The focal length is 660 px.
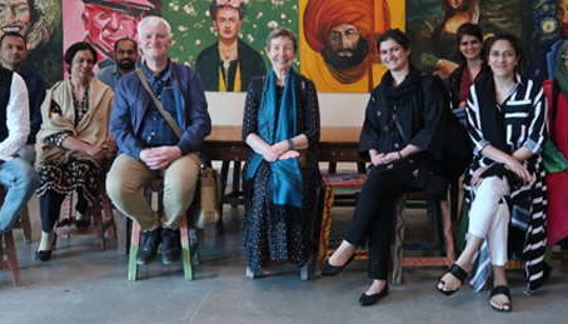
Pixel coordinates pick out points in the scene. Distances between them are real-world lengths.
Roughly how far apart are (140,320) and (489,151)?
193 cm

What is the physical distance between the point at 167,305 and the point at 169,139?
1031mm

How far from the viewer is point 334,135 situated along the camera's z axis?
4245 mm

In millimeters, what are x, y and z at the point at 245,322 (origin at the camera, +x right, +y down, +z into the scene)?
(-173, 728, 3002)

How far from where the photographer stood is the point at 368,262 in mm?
3635

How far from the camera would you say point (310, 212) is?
3.69 metres

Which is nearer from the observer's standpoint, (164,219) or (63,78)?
(164,219)

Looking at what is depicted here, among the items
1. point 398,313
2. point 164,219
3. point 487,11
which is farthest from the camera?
point 487,11

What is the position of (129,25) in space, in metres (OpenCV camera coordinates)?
(-1.48, -1.31, 6.29)

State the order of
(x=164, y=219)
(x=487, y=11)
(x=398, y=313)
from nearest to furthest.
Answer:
(x=398, y=313)
(x=164, y=219)
(x=487, y=11)

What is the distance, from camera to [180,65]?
3.96m

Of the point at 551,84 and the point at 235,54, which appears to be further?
the point at 235,54

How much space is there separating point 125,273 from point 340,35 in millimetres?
3317

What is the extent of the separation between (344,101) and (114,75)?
225 centimetres

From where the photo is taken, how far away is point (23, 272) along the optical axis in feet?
12.5

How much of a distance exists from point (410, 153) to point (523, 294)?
3.03ft

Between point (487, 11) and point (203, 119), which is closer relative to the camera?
point (203, 119)

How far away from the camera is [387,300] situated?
3.30 metres

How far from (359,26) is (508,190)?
10.4 feet

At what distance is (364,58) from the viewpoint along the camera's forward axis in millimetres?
6175

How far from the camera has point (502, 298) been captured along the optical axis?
316 centimetres

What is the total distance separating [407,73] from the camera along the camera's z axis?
11.8 ft

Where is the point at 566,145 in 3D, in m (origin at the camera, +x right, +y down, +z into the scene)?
(1.50, -0.09, 3.49)
